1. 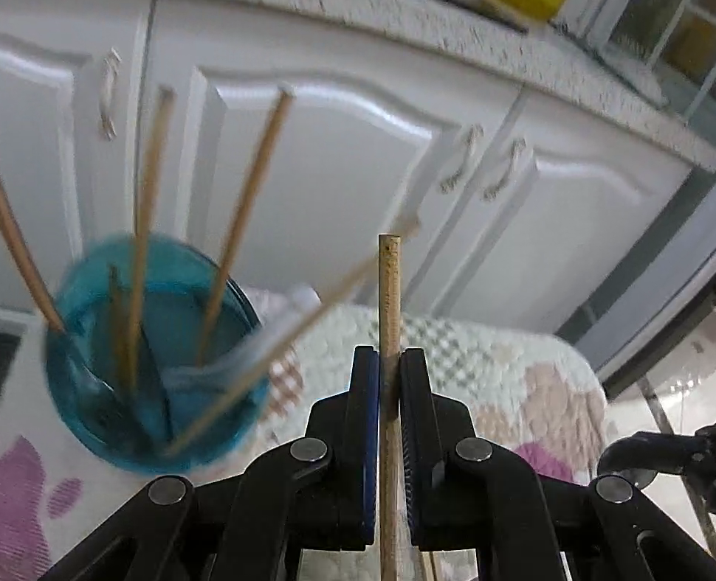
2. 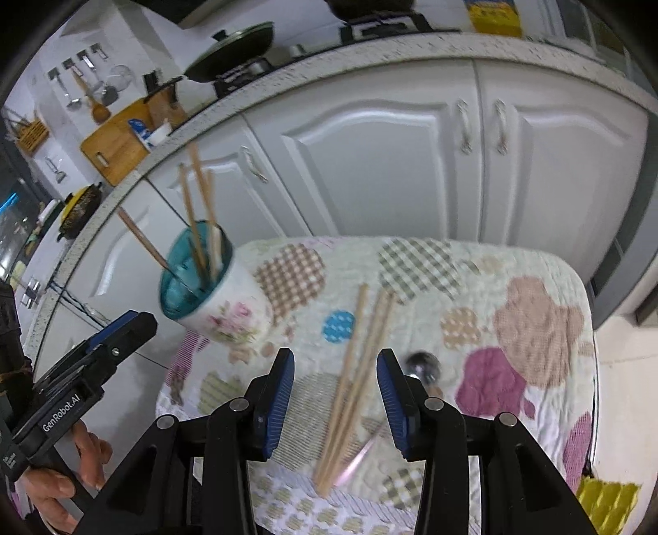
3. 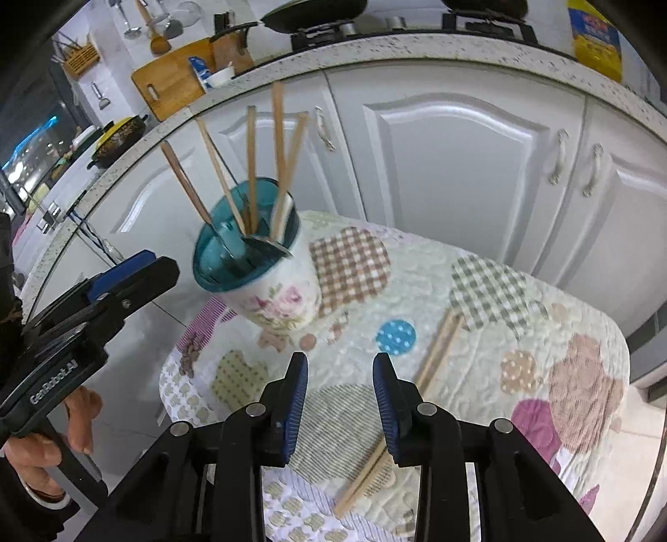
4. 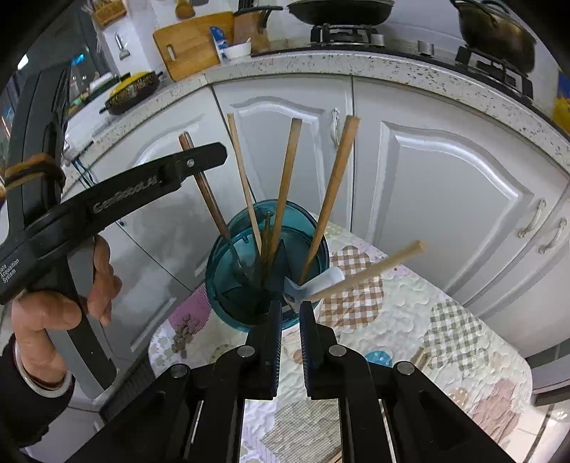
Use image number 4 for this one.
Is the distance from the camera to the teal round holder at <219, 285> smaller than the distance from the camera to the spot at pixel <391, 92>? Yes.
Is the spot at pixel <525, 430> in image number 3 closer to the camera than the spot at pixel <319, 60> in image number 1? Yes.
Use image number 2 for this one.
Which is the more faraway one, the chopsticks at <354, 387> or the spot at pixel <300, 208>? The spot at pixel <300, 208>.
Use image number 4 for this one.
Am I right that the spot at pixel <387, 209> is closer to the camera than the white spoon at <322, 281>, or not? No.
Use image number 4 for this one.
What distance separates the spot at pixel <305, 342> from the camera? 0.087 meters.
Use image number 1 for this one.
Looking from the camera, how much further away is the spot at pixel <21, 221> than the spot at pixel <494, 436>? 0.127 meters.
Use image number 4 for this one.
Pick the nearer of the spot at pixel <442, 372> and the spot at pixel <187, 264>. The spot at pixel <442, 372>.
